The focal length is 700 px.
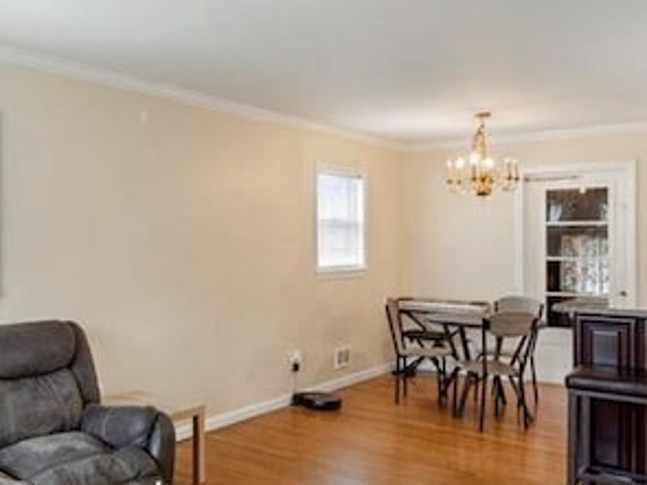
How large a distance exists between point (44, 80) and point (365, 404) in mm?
3844

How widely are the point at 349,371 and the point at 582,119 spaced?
10.00 feet

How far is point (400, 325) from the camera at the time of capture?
671 cm

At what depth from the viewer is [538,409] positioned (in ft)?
20.7

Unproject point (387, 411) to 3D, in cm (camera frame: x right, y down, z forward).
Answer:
(49, 141, 602)

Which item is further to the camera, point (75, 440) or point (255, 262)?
point (255, 262)

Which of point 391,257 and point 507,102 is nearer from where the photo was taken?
point 507,102

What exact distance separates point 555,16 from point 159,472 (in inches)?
114

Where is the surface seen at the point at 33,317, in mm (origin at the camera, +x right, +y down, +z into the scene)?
(-1652, 427, 3762)

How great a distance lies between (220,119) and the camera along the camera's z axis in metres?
5.30

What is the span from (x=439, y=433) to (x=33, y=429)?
318 centimetres

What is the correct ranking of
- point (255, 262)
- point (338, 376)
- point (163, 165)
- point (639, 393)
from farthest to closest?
point (338, 376) → point (255, 262) → point (163, 165) → point (639, 393)

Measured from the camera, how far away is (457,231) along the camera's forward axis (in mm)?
7805

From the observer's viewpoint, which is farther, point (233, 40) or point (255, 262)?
point (255, 262)

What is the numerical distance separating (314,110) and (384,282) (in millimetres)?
2516

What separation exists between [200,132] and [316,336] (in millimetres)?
2337

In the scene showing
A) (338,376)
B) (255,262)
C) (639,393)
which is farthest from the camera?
(338,376)

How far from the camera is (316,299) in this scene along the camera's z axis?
21.3 feet

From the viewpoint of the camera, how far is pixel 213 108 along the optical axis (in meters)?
5.20

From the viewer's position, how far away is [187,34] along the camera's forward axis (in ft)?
11.8

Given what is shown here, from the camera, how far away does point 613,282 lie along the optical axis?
7190 mm

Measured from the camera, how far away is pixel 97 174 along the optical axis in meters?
4.20

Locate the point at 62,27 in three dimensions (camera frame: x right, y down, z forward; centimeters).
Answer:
(-130, -108, 334)
